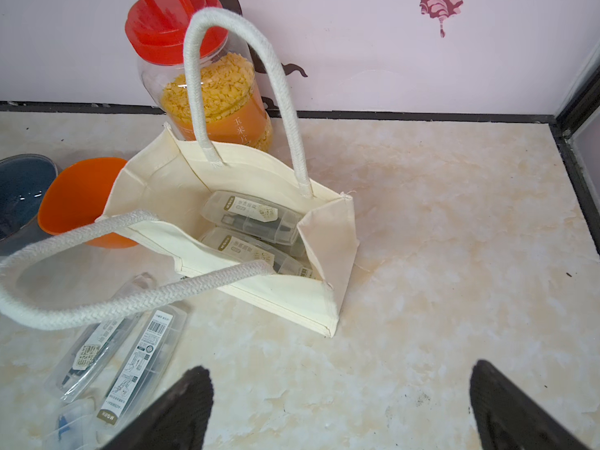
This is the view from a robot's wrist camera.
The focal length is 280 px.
**Question:** In this image, how far are the gripper's fingertips from the handle at (x=212, y=17) in inches?
**Answer:** ~8.8 in

**Question:** fingertips—the red-lidded jar at (x=157, y=19) distance in inches?
**Answer:** ~15.4 in

**Question:** Left or right of the gripper: the canvas bag at (x=169, y=179)?
**Answer:** Left

**Question:** How far does the hand have to reach forward to get level with the canvas bag at (x=169, y=179) in inches?
**Answer:** ~9.7 in

